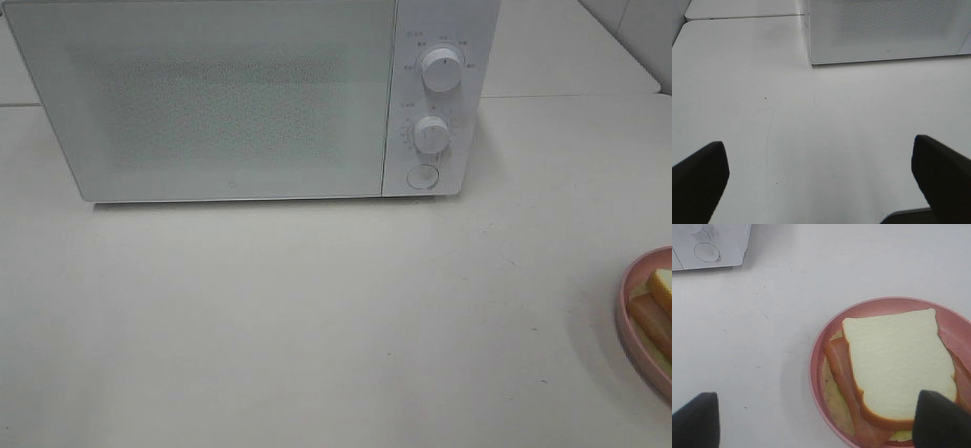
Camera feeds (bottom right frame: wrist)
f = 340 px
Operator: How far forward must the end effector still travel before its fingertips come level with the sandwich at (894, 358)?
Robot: 221 mm.
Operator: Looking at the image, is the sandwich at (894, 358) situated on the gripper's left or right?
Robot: Right.
